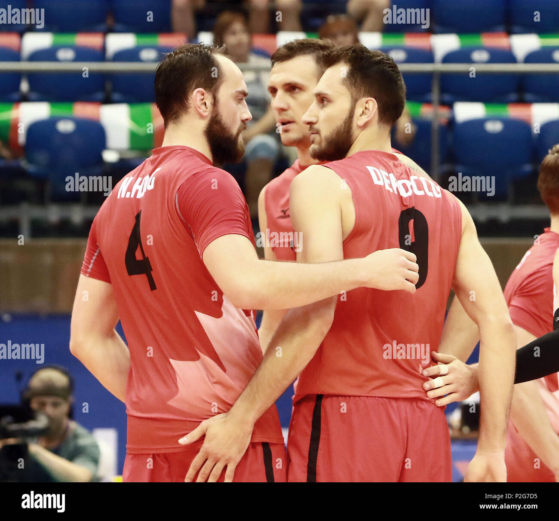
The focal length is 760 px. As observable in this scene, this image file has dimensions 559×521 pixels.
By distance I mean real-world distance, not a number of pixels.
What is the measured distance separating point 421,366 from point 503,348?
0.25m

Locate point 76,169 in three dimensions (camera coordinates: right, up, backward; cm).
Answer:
(-127, 57, -474)

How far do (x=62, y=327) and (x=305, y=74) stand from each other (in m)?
2.34

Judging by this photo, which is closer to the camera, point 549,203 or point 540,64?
point 549,203

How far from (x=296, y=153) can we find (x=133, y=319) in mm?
2644

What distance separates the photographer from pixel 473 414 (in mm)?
4441

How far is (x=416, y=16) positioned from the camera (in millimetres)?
6652

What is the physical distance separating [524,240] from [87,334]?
3163 mm

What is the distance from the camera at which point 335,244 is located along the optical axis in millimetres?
1911

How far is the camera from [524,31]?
671cm

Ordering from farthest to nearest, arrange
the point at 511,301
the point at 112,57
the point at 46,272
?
the point at 112,57 → the point at 46,272 → the point at 511,301

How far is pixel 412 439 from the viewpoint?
2.00 metres

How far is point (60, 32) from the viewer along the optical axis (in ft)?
21.0

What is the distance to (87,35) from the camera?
20.3 ft

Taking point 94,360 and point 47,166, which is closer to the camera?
point 94,360

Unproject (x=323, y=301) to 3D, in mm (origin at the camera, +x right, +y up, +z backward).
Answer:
(113, -106, -1940)

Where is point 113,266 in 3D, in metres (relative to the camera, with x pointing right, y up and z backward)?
(-0.46, -0.02, -2.09)

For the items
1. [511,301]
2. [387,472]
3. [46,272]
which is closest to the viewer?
[387,472]

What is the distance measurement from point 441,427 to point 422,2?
18.0ft

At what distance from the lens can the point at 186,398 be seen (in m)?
2.00

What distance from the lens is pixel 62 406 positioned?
13.3 ft

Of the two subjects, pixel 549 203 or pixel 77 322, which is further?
pixel 549 203

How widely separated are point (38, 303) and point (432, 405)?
3070 millimetres
